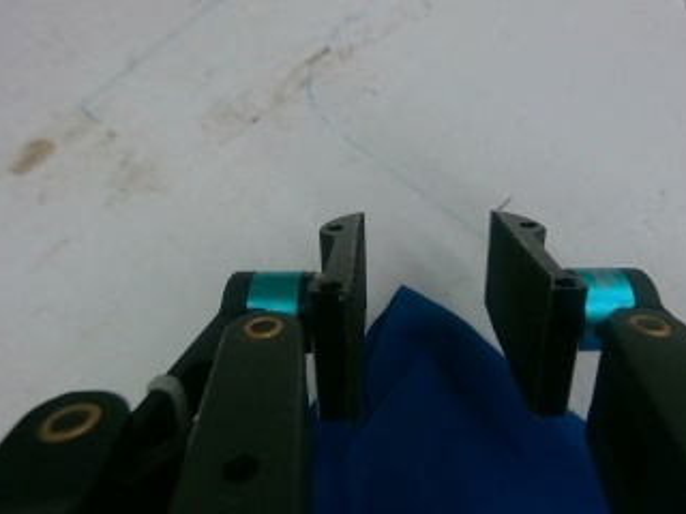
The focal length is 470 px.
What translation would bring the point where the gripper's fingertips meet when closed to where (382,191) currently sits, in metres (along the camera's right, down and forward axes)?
(-0.006, -0.028, 0.025)

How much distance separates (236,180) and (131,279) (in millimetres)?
42

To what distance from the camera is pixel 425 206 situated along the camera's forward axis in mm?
131

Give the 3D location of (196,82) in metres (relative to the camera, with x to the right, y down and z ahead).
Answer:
(-0.052, -0.063, 0.171)

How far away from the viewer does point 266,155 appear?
0.150m

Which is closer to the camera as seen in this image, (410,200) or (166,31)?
(410,200)

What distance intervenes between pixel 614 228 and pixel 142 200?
0.140 m

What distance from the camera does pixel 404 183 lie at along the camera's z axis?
0.445ft

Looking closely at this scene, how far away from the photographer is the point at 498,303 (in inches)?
3.83

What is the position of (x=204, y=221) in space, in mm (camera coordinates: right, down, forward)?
(-41, -11, 145)

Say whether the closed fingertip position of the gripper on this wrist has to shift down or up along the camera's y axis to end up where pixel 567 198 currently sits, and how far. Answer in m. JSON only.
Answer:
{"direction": "up", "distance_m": 0.025}

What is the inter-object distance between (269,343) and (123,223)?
0.334ft

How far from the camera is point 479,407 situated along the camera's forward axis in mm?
107

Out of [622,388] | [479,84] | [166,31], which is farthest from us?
[166,31]

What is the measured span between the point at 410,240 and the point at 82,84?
14.2cm

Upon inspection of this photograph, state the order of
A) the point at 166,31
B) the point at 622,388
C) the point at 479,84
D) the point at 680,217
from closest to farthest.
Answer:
the point at 622,388, the point at 680,217, the point at 479,84, the point at 166,31

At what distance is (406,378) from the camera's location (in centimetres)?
11.3

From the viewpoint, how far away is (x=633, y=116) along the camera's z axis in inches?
5.09

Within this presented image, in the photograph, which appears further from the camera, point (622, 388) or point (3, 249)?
point (3, 249)

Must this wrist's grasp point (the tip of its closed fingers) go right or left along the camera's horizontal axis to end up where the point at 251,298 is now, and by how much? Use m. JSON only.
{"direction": "left", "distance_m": 0.034}

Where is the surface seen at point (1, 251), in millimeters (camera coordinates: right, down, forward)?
(-108, -2, 156)

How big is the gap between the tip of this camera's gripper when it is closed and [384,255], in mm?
19

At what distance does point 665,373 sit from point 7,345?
6.39 inches

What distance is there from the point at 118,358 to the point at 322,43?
0.122m

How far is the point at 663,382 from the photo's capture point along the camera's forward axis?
5.7 centimetres

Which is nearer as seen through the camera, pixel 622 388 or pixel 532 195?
pixel 622 388

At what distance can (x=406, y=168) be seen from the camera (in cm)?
13.7
